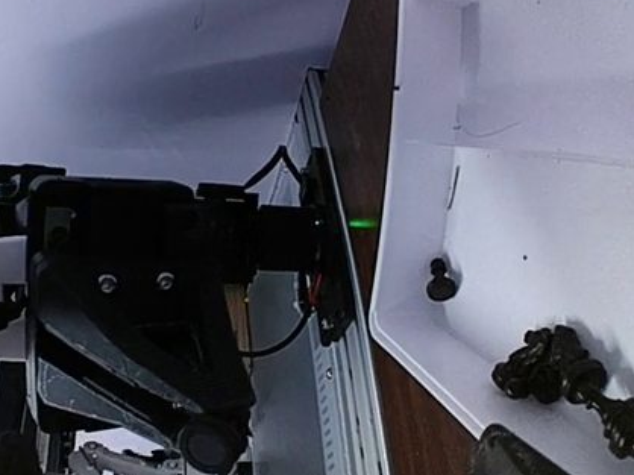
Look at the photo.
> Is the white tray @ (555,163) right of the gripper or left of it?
right
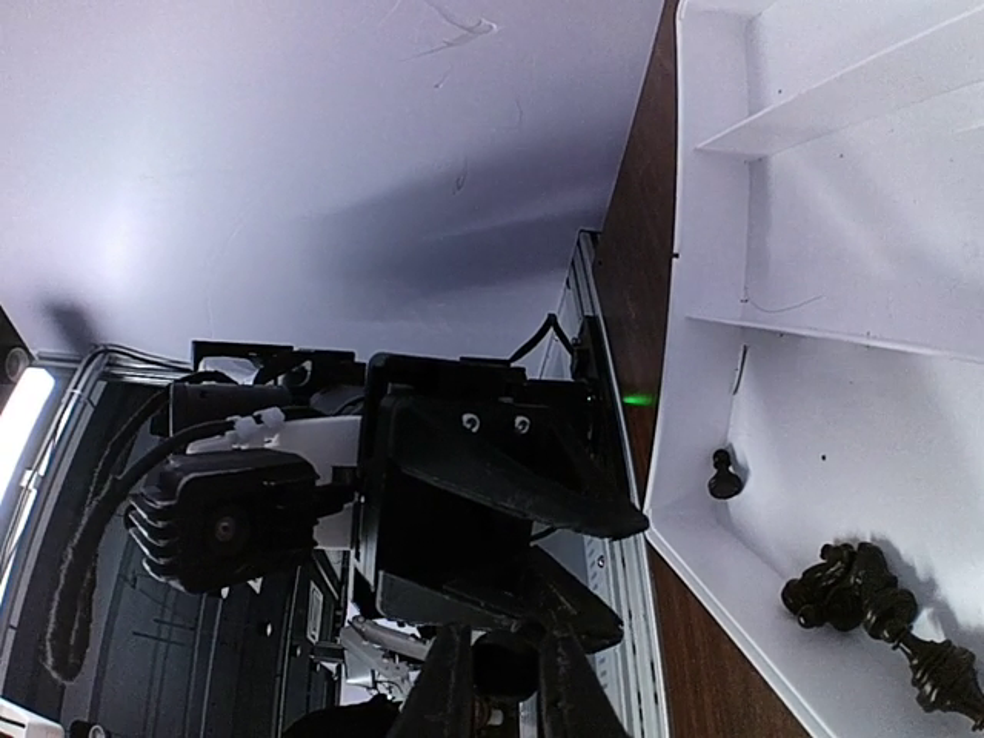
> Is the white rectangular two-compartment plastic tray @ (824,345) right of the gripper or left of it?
right
